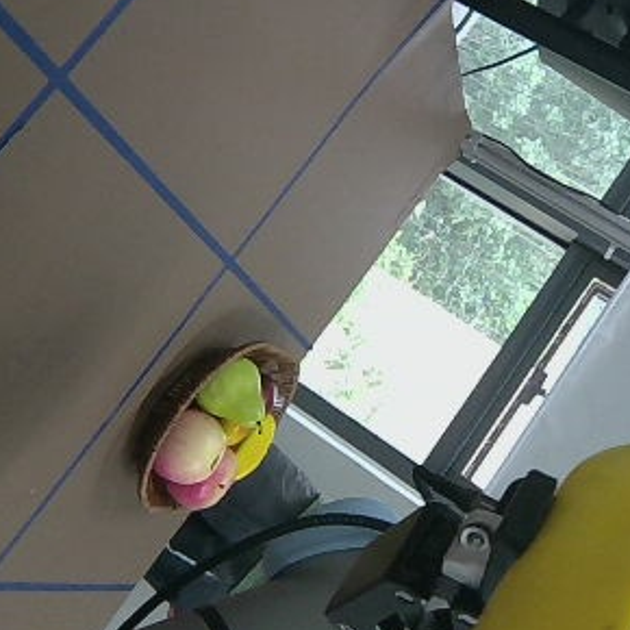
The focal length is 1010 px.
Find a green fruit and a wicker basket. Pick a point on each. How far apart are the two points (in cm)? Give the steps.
Green fruit: at (233, 396), depth ≈ 110.3 cm
Wicker basket: at (276, 363), depth ≈ 126.7 cm
Gap in the image plane ≈ 3.0 cm
Depth gap = 126.7 - 110.3 = 16.4 cm
Total distance = √(gap in the image plane² + depth gap²) = √(3.0² + 16.4²) = 16.7 cm
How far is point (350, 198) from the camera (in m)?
1.251
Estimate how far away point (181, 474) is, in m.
1.089
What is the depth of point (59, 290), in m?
0.821
